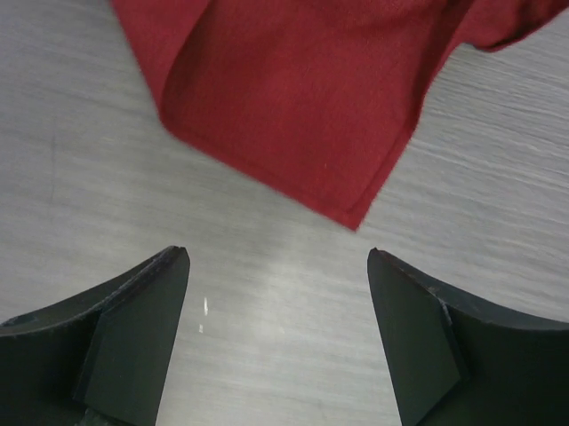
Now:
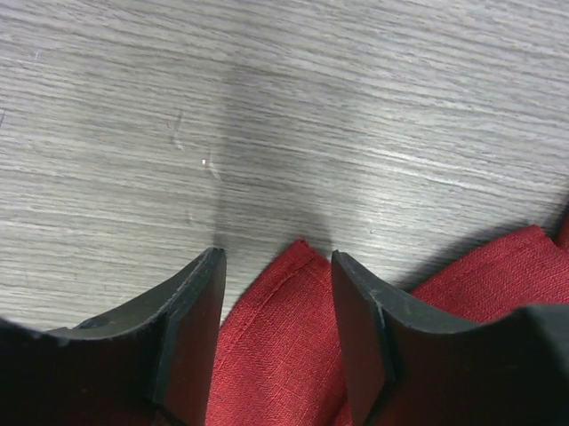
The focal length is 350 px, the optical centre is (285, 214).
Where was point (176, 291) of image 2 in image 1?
on the gripper
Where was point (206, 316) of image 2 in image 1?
on the gripper
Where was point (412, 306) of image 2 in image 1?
on the gripper
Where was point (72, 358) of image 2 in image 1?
on the gripper
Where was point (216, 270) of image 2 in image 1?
on the gripper
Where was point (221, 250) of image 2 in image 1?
on the gripper
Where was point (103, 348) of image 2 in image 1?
on the gripper
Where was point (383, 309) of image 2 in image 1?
on the gripper
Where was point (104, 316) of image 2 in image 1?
on the gripper
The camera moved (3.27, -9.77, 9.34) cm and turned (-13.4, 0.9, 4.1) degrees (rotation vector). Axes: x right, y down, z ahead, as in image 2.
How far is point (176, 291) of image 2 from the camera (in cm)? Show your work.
Same point in image 1: it moves with the camera, so can't triangulate
Depth ≈ 9.5 cm
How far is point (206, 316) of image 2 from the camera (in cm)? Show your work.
Same point in image 1: it moves with the camera, so can't triangulate
Depth ≈ 11.1 cm
